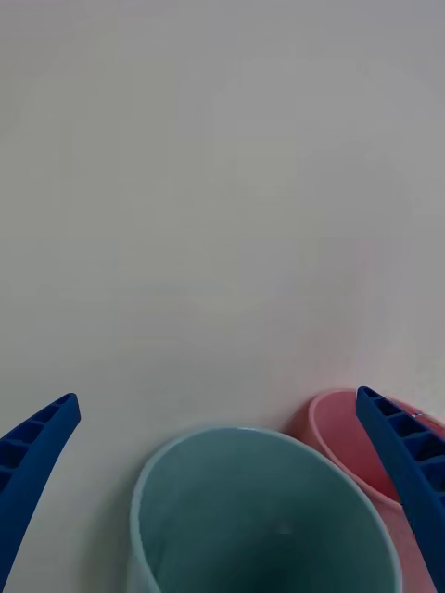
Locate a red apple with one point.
I can't answer that: there isn't a red apple in the photo.

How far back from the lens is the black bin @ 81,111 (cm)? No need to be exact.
No black bin in view, so I can't say.

